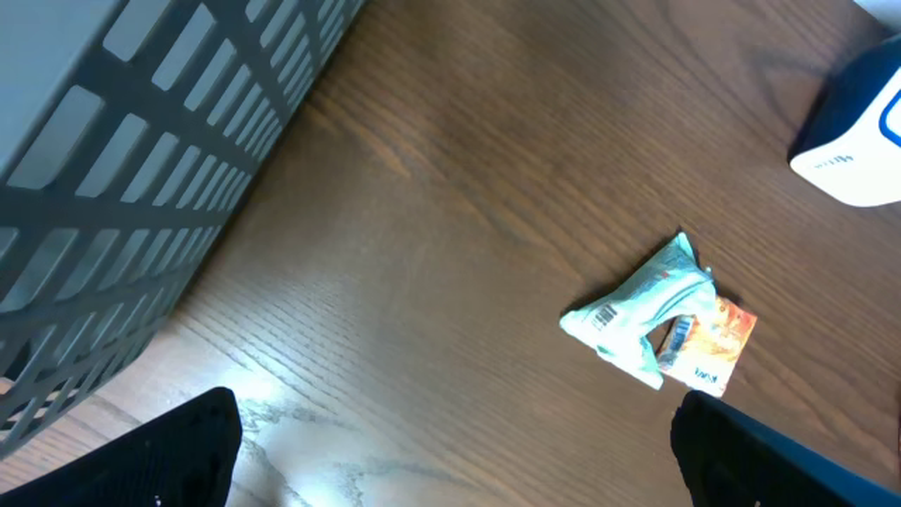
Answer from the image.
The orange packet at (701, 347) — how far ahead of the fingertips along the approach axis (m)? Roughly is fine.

Roughly 0.22 m ahead of the tips.

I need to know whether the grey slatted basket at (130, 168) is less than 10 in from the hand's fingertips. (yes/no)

Yes.

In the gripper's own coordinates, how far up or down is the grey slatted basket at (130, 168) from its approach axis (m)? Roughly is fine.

It's 0.03 m up.

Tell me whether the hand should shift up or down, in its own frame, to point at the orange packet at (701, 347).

It's down.

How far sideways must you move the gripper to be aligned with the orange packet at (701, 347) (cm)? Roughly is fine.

My estimate is 20 cm right.

